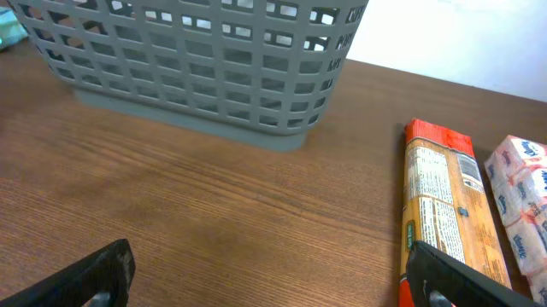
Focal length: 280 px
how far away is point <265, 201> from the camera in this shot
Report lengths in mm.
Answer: Looks like 288 mm.
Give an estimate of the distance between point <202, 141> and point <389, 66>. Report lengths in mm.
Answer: 432 mm
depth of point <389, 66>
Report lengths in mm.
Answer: It's roughly 570 mm from the lens.
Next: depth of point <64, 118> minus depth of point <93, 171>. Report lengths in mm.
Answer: Around 57 mm deeper.
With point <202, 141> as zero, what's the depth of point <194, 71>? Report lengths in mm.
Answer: Around -70 mm, I think.
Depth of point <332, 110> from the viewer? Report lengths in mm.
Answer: 427 mm, roughly.
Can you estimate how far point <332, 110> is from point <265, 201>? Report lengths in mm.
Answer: Around 207 mm.
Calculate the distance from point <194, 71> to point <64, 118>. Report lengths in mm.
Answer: Around 205 mm, point to point.
